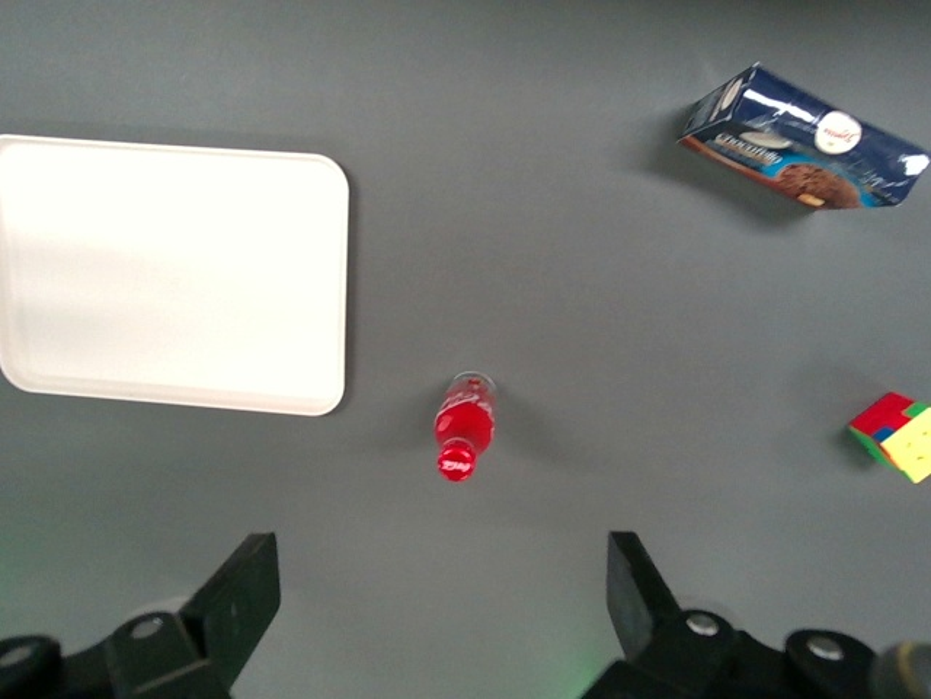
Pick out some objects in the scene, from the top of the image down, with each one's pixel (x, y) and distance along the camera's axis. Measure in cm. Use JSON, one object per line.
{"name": "blue cookie box", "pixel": [883, 168], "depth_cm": 42.1}
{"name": "white plastic tray", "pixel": [185, 275], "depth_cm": 58.5}
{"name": "red soda bottle", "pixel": [464, 424], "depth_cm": 46.7}
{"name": "colorful puzzle cube", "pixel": [895, 430], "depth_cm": 53.9}

